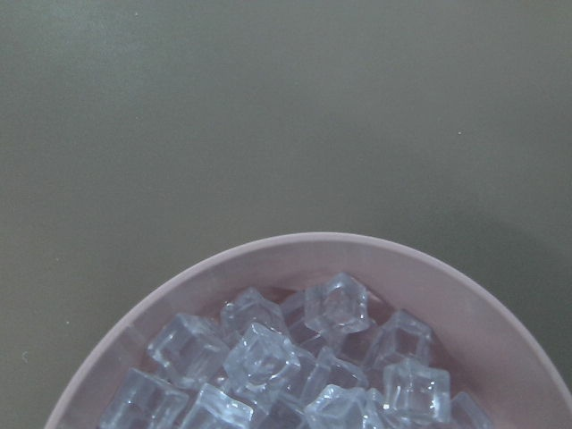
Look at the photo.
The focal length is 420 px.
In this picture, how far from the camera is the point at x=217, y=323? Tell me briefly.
From where the picture was taken, the point at x=217, y=323 is about 18.3 cm away.
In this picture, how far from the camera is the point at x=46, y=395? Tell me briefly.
From where the picture was taken, the point at x=46, y=395 is about 21.7 cm away.
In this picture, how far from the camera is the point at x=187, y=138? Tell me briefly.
From where the picture was taken, the point at x=187, y=138 is about 26.6 cm away.
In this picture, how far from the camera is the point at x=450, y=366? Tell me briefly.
From where the picture was taken, the point at x=450, y=366 is about 19.4 cm away.
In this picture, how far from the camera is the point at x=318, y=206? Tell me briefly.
From where the picture was taken, the point at x=318, y=206 is about 26.6 cm away.
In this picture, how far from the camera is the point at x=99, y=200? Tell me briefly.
From where the picture was taken, the point at x=99, y=200 is about 24.8 cm away.
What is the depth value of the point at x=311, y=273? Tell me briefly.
The point at x=311, y=273 appears at a camera distance of 19.3 cm.
